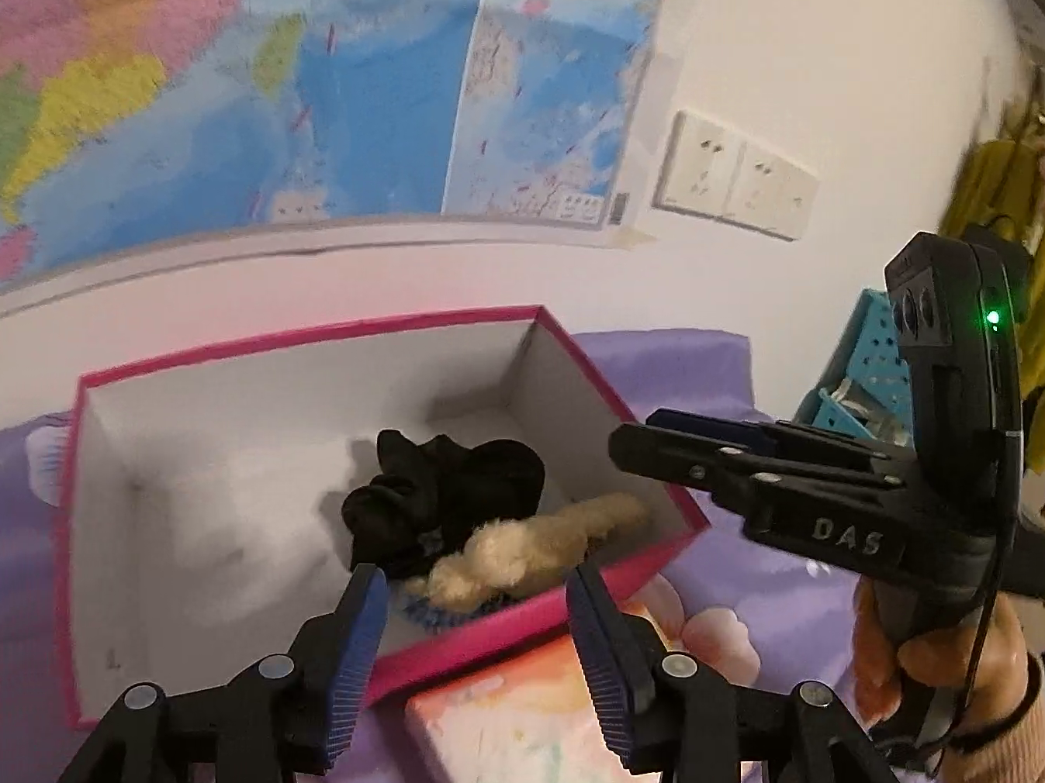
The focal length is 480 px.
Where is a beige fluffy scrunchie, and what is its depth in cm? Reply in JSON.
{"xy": [538, 544], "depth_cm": 20.6}
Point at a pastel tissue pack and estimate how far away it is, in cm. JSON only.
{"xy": [538, 753], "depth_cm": 15.9}
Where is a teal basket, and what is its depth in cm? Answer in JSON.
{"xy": [863, 374], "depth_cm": 63.5}
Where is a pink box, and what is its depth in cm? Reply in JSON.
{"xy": [111, 529], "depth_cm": 19.7}
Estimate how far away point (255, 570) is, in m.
0.246
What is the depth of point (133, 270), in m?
0.211
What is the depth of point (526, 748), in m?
0.160
